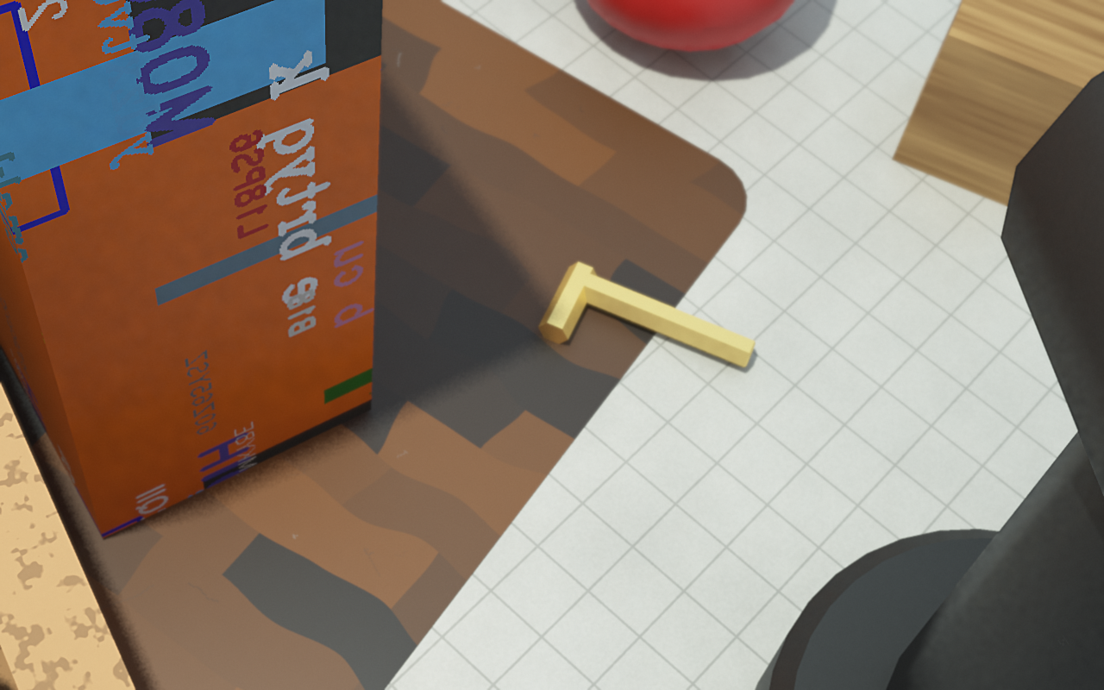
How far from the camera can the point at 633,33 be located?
0.41 meters

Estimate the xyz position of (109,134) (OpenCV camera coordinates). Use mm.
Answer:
(-67, -32, 243)

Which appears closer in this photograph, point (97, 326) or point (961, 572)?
point (97, 326)

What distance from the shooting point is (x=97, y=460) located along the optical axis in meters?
0.31

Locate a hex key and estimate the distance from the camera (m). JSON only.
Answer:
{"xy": [638, 312], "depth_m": 0.380}

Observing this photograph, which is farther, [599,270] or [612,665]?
[599,270]

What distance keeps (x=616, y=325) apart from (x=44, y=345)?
148mm

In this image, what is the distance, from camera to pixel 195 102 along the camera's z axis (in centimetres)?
24.8

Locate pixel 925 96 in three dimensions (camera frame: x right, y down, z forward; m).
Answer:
(0.093, -0.062, 0.400)

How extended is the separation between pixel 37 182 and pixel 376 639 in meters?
0.13

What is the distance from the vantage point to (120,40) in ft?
0.75

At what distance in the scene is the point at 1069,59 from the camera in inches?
15.03

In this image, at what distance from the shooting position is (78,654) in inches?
8.01

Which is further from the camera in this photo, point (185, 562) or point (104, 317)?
point (185, 562)

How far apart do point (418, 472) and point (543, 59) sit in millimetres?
128

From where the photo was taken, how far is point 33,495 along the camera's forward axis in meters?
0.21

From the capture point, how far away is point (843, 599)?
0.31m

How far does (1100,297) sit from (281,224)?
150mm
